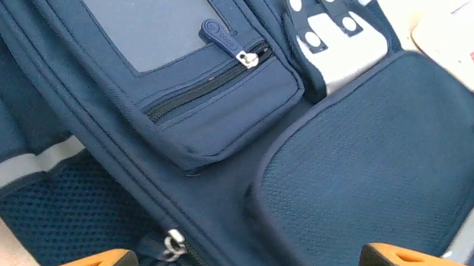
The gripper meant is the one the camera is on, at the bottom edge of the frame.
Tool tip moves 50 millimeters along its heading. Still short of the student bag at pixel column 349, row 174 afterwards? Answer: yes
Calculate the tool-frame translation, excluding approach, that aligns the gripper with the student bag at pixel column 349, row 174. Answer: 61 millimeters right, 22 millimeters down
